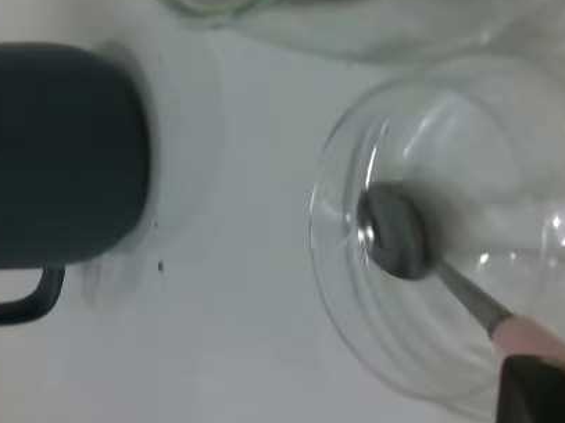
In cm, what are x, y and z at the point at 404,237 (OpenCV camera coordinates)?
(3.1, 0.7, 21.9)

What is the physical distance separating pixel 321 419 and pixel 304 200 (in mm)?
67

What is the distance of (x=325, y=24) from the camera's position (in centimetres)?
24.3

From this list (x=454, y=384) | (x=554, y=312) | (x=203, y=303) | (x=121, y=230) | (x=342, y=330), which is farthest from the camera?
(x=121, y=230)

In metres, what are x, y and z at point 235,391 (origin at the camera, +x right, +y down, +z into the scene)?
(-0.016, 0.062, 0.293)

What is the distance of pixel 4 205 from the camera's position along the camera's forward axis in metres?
0.314

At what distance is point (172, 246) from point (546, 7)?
0.176m

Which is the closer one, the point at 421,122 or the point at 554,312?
the point at 554,312

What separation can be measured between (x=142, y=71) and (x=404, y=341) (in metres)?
0.160

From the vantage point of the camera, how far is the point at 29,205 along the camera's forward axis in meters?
0.319

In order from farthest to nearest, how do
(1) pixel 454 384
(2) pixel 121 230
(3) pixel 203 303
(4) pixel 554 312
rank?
(2) pixel 121 230 → (3) pixel 203 303 → (1) pixel 454 384 → (4) pixel 554 312

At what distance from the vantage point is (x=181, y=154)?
31.0cm

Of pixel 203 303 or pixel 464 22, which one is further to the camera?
pixel 203 303

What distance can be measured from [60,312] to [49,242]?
8.6 centimetres

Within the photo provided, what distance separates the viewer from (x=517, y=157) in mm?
196

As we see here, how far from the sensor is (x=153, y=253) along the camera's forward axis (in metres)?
0.332

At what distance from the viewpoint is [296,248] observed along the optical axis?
261 mm

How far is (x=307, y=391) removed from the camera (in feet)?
0.859

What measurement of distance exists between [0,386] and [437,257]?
34.7 cm

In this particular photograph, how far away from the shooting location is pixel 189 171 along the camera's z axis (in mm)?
305

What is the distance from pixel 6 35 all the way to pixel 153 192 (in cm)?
16.5

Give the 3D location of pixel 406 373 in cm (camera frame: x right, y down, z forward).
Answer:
(3.3, 4.4, 22.9)

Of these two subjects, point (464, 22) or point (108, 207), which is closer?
point (464, 22)
